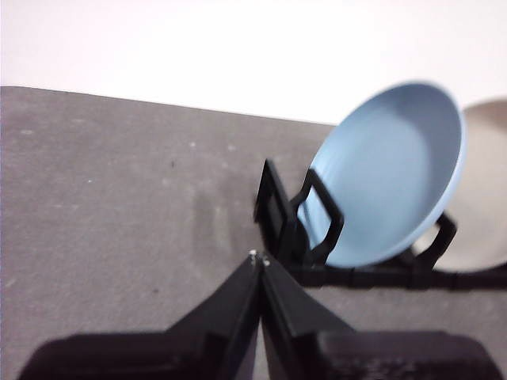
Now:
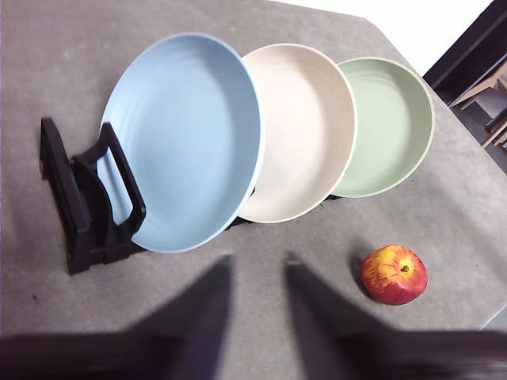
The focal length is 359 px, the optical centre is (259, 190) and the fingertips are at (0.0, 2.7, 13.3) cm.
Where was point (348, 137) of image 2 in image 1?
out of view
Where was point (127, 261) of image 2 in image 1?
[320, 290]
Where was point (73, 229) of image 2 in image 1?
[281, 224]
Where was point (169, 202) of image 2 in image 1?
[363, 231]
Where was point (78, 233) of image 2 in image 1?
[289, 221]
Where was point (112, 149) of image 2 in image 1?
[315, 186]
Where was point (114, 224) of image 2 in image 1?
[311, 249]
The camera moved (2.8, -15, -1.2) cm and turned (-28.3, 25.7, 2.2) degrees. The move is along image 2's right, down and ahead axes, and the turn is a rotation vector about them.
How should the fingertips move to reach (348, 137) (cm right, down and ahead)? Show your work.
Match in image 1: out of view, so can't triangulate
Depth ≈ 35.6 cm
Right of the camera = (x - centre x) · depth / focal length = (348 - 259) · 35.6 / 359 = 8.8 cm
Down from the camera = (y - centre y) · depth / focal length = (137 - 190) · 35.6 / 359 = -5.3 cm
Offset = (right, down, depth) - fingertips = (8.8, -5.3, 35.6) - (0.0, 2.7, 13.3) = (8.8, -8.0, 22.3) cm
Would the fingertips close on that exact spot? no
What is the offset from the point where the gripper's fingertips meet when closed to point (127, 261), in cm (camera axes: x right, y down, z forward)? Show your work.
Match in image 1: (320, 290)
Lens distortion: small
With the camera's turn undone = (320, 290) rotated by (28.3, -25.7, -2.2) degrees = (153, 107)
Parallax in y = 107 - 261 = -154 px
Pixels from centre = 107 - 190 = -83 px
Depth = (focal length · move down - pixels from centre · move ahead) / parallax = (359 · (-15) - (-83) · (-1.2)) / (-154) = (-5385 - 99.6) / (-154) = -5484.6 / (-154) = 35.6 cm
Right of the camera = (x - centre x) · depth / focal length = (127 - 259) · 35.6 / 359 = -13.1 cm
Down from the camera = (y - centre y) · depth / focal length = (261 - 190) · 35.6 / 359 = 7.0 cm
Offset = (right, down, depth) - fingertips = (-13.1, 7.0, 35.6) - (0.0, 2.7, 13.3) = (-13.1, 4.3, 22.3) cm
Would the fingertips close on that exact spot? no
